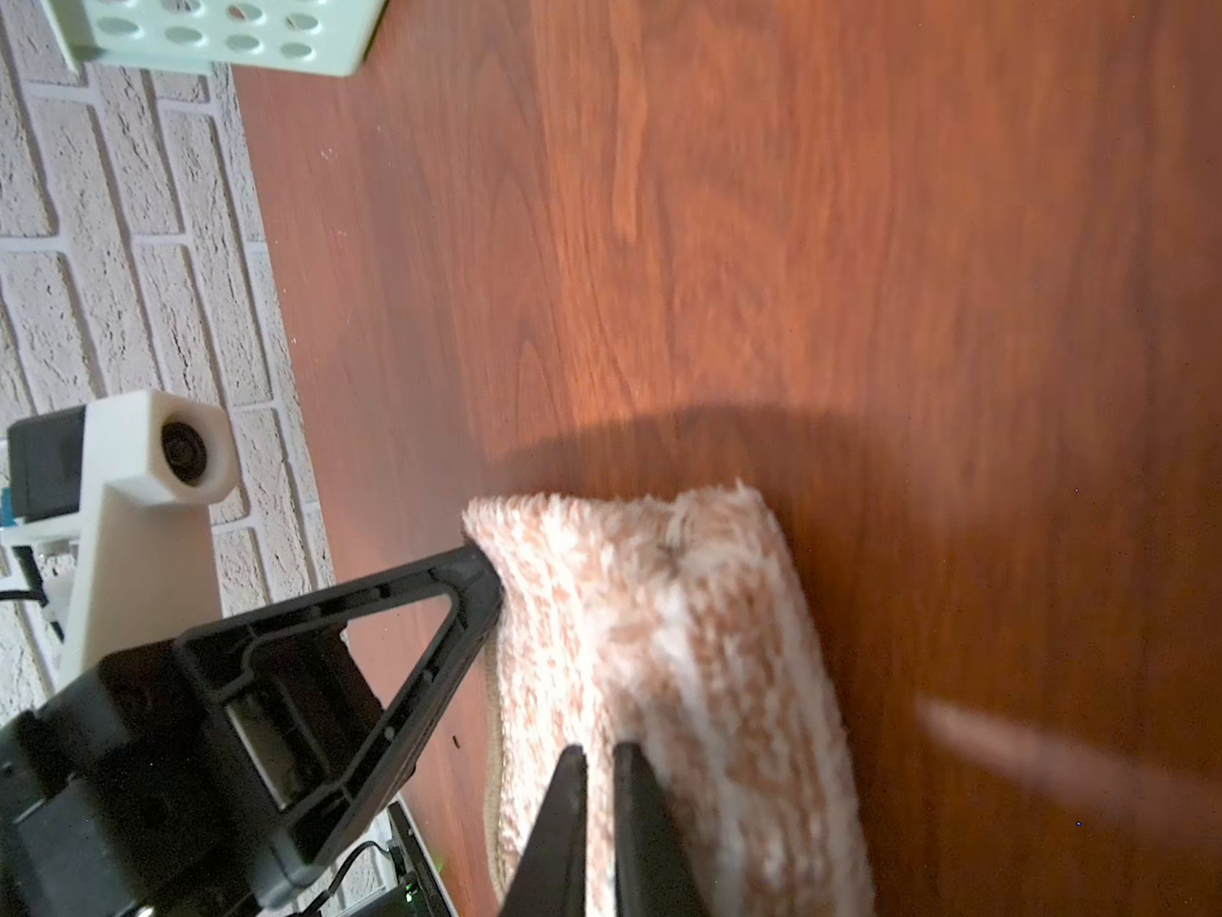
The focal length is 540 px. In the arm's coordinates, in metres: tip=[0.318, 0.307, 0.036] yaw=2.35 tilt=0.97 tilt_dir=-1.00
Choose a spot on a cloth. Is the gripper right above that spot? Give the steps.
Cloth: at (657, 642)
Going straight down, the gripper lands at: (710, 727)
Gap right in the picture ≈ 0.008 m (measured in the arm's xy plane; from this camera angle, the point appears left of the landing spot)
Gap up in the picture ≈ 0.030 m
Picture right, in the arm's axes = (cos(yaw), sin(yaw)) = (cos(2.35), sin(2.35)) = (-0.703, 0.711)
Picture up, in the arm's axes = (-sin(yaw), cos(yaw)) = (-0.711, -0.703)
Move = gap right × picture right + gap up × picture up = 0.008 × (-0.703, 0.711) + 0.030 × (-0.711, -0.703) = (-0.027, -0.015) m
Target = tip + move = (0.318, 0.307) + (-0.027, -0.015) = (0.291, 0.292) m
Distance to move = √((-0.027)² + (-0.015)²) = 0.031 m
Lined up (within 0.02 m)? 0.031 ≥ 0.02, so no
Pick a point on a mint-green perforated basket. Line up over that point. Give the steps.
Mint-green perforated basket: at (160, 34)
Going straight down, the gripper lands at: (710, 727)
Gap right in the picture ≈ -0.169 m
Gap up in the picture ≈ 0.146 m
Picture right, in the arm's axes = (cos(yaw), sin(yaw)) = (cos(2.35), sin(2.35)) = (-0.703, 0.711)
Picture up, in the arm's axes = (-sin(yaw), cos(yaw)) = (-0.711, -0.703)
Move = gap right × picture right + gap up × picture up = -0.169 × (-0.703, 0.711) + 0.146 × (-0.711, -0.703) = (0.015, -0.223) m
Target = tip + move = (0.318, 0.307) + (0.015, -0.223) = (0.333, 0.084) m
Distance to move = √(0.015² + (-0.223)²) = 0.224 m
Lined up already (within 0.02 m)? 0.224 ≥ 0.02, so no
